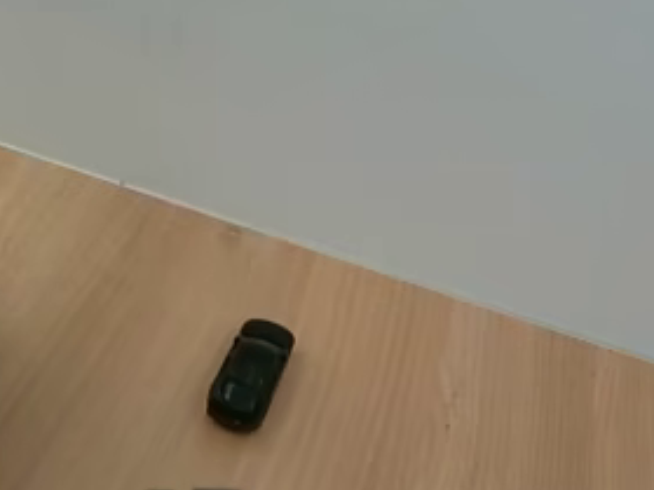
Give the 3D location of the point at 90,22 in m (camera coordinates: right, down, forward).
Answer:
(-0.123, -0.115, 0.471)

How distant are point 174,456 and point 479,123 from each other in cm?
21.7

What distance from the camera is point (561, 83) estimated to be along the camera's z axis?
0.433 m

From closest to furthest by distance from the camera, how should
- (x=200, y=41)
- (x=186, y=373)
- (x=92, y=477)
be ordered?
(x=92, y=477) < (x=186, y=373) < (x=200, y=41)

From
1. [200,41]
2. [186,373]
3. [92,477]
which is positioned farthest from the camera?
[200,41]

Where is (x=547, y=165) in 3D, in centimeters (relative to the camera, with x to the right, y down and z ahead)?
(10.9, -3.9, 46.0)

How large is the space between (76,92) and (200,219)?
0.322ft

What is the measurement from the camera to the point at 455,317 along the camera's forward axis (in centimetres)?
50.7

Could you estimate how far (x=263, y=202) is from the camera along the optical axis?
516 mm

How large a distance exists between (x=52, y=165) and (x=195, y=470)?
8.89 inches

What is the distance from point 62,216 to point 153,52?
0.104 meters

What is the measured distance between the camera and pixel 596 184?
460mm

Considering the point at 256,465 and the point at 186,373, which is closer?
the point at 256,465

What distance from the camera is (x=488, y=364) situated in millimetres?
485

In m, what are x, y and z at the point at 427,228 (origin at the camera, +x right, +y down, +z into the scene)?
(0.054, -0.009, 0.500)

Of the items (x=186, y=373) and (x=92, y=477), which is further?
(x=186, y=373)

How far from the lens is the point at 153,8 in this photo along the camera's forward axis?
45.8 centimetres

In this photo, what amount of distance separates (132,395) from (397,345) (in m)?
0.143

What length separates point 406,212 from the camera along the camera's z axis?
496 millimetres

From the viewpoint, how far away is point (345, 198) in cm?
50.0

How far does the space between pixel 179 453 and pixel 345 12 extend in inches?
8.62

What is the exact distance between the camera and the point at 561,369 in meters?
0.494

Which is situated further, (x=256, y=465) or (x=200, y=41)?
(x=200, y=41)
